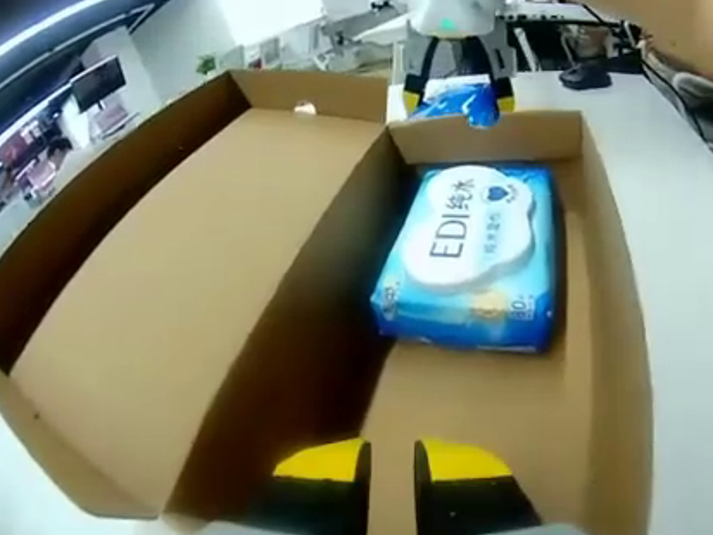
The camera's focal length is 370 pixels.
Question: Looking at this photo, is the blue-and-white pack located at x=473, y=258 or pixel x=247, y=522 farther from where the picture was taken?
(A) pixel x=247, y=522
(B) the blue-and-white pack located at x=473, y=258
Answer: (B) the blue-and-white pack located at x=473, y=258

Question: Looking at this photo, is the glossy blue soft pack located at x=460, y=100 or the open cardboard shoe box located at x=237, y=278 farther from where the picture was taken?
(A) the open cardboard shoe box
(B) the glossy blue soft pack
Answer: (B) the glossy blue soft pack

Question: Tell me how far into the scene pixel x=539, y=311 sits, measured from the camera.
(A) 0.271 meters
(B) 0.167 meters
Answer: (B) 0.167 meters

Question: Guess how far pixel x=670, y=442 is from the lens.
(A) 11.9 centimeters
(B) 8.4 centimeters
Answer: (A) 11.9 centimeters

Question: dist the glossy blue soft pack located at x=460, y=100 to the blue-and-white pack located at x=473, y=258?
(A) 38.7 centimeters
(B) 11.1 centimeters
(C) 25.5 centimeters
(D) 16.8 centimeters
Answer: (C) 25.5 centimeters

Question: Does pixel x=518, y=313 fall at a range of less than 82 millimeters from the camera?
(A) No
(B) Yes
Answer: (A) No

